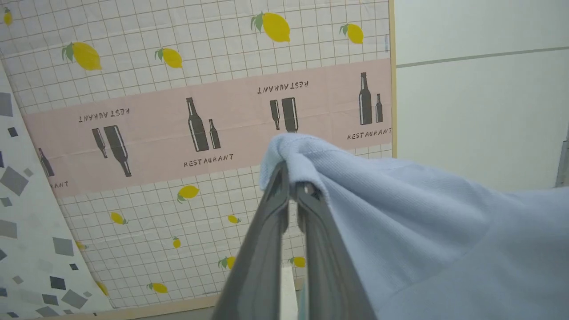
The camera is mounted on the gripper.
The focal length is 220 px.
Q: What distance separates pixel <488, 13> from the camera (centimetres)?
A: 91.9cm, roughly.
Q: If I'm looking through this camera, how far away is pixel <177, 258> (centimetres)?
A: The camera is 85.5cm from pixel <177, 258>.
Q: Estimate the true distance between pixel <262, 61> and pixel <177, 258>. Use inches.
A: Best guess: 32.4in.
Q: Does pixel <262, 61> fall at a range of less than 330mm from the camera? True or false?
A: False
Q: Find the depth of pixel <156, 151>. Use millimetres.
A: Roughly 736mm from the viewpoint.
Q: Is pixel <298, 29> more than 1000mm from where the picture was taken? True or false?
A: False
